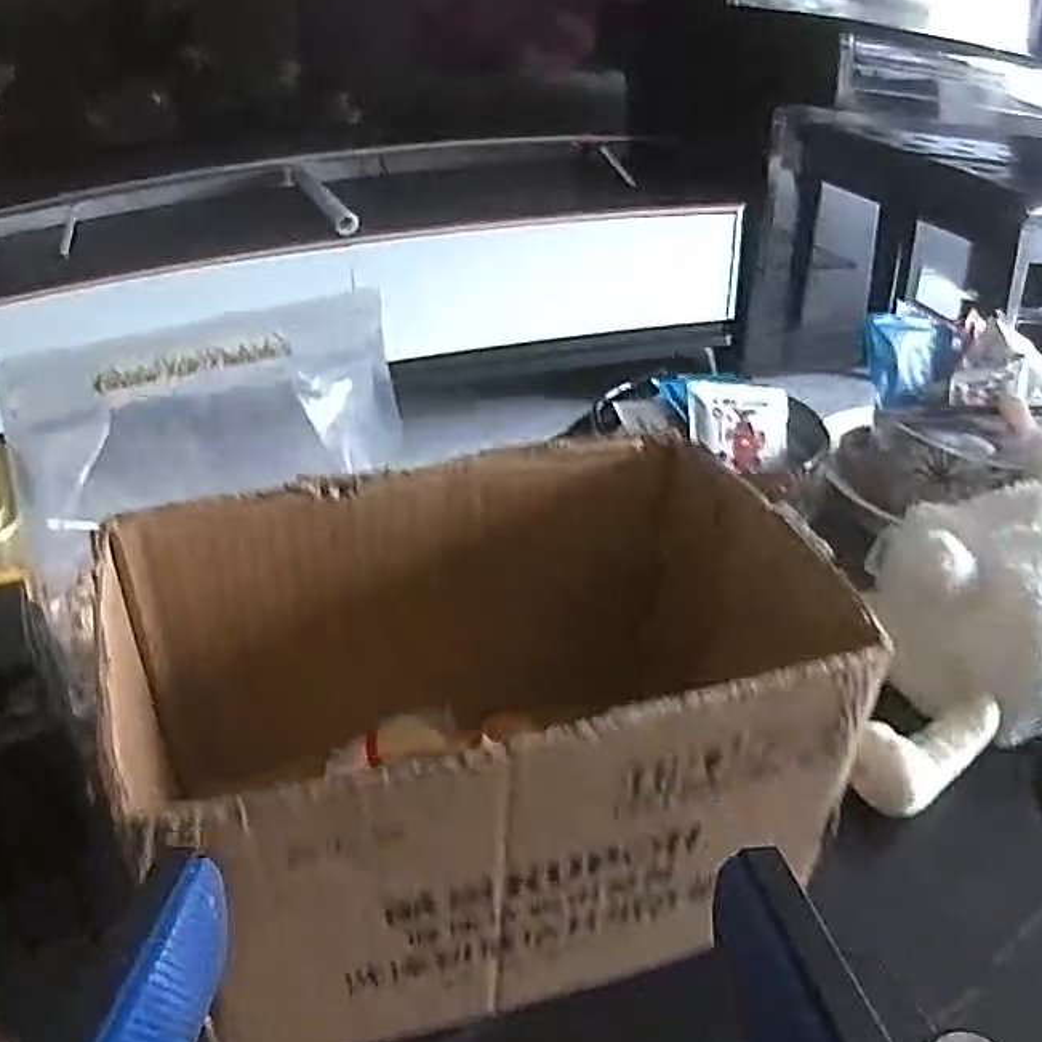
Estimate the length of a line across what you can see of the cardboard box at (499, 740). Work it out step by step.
Physical size ≈ 19.9 cm
Edges: (440, 467), (555, 992)
Apparent size = sqrt((555 - 440)^2 + (992 - 467)^2) = 537 px
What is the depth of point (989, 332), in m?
0.588
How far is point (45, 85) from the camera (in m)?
1.279
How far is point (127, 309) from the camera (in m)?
1.259
